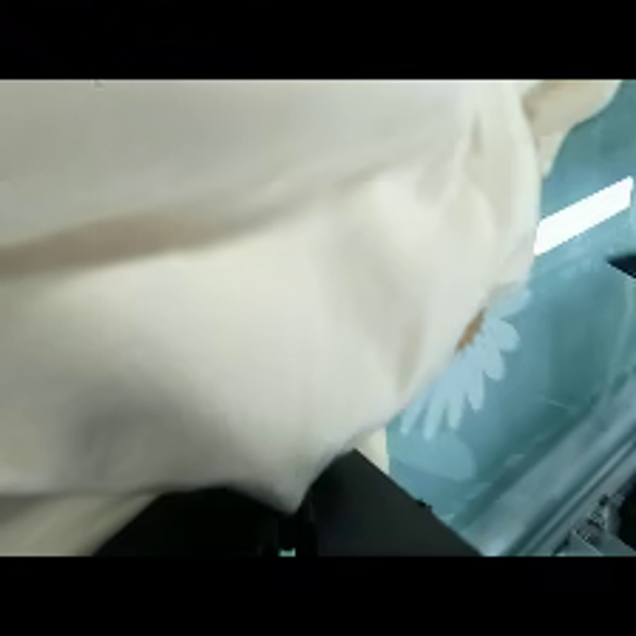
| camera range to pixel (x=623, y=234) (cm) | 41.2 |
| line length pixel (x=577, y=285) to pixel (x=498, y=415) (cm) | 9.2 |
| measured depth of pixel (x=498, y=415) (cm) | 36.5 |
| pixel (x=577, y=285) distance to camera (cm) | 38.9 |
